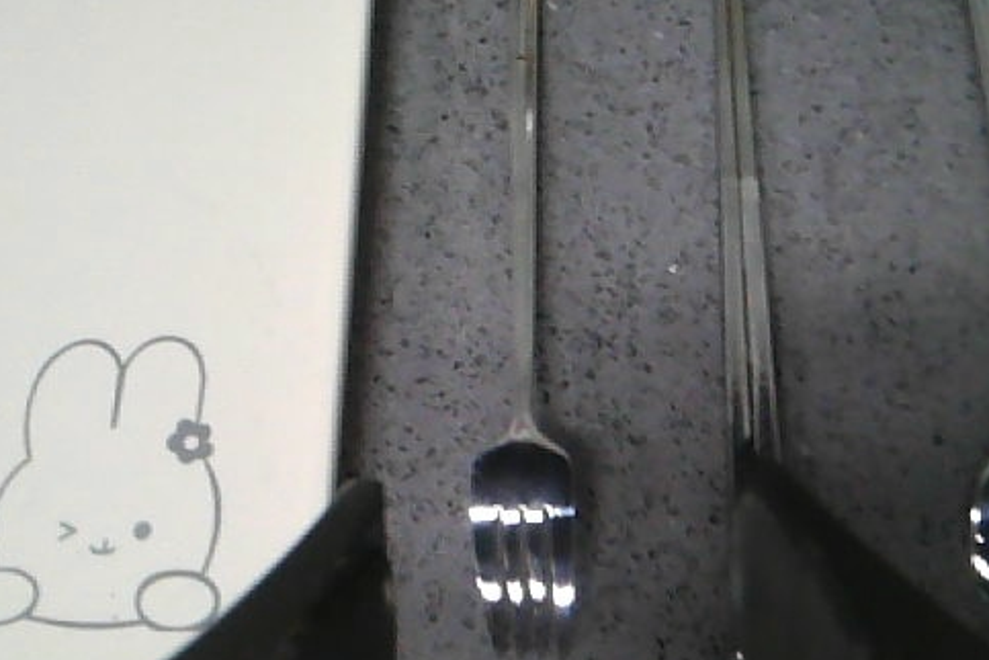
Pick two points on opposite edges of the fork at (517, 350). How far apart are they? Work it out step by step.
True size ≈ 14.4 cm
Edge pixels: (511, 91), (525, 650)
Apparent size = √((525 - 511)² + (650 - 91)²) = 559 px
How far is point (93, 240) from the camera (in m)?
0.28
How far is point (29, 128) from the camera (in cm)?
29.2
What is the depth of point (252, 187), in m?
0.28
